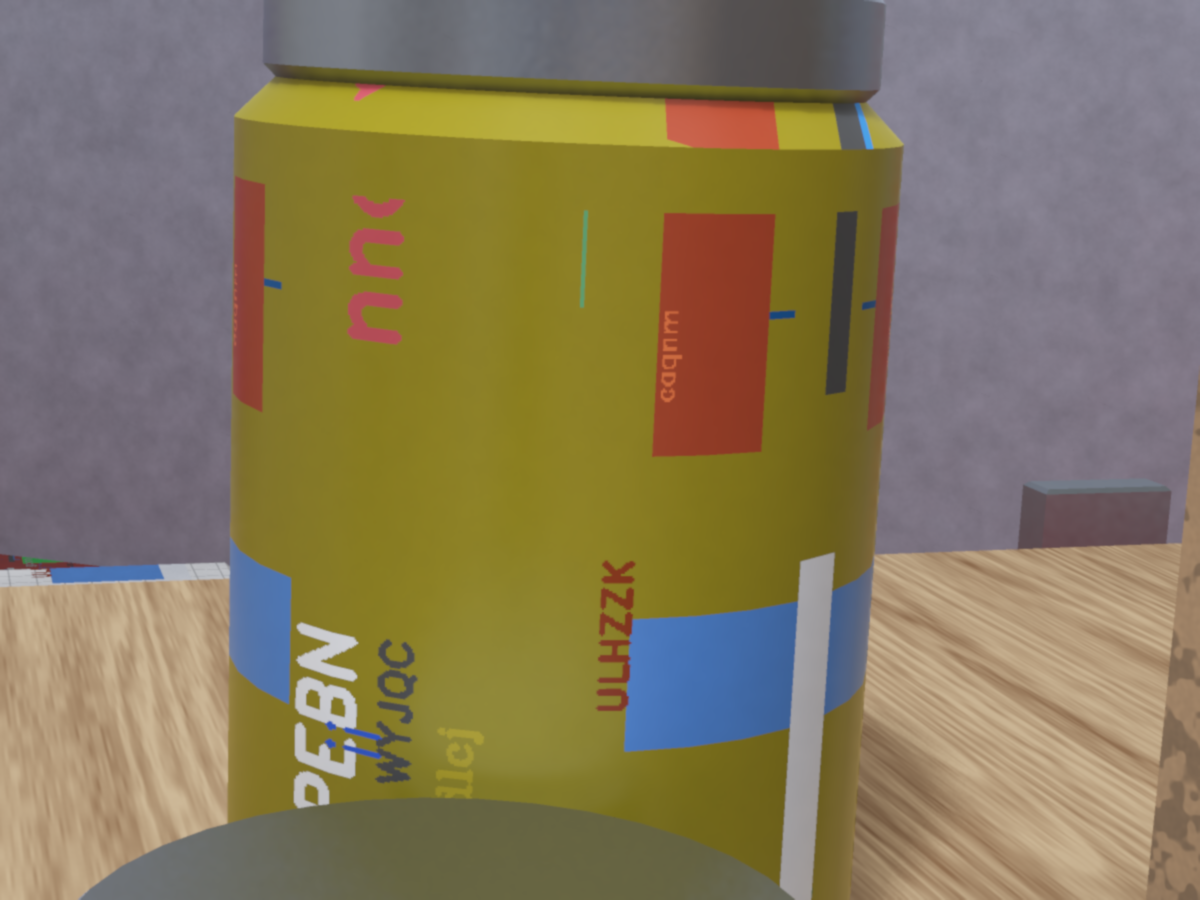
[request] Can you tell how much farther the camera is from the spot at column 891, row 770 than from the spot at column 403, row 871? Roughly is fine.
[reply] 142 mm, approximately.
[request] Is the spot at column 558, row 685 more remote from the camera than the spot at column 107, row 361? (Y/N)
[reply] N
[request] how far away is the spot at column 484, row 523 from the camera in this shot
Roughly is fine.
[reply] Somewhere near 242 mm.
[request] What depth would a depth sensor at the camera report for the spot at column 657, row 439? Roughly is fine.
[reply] It's about 241 mm away.
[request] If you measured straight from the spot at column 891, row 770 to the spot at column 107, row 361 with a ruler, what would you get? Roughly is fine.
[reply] Close to 3482 mm.
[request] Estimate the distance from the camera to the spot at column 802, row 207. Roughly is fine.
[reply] 244 mm.
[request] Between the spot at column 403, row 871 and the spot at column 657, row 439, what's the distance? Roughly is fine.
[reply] Around 58 mm, point to point.
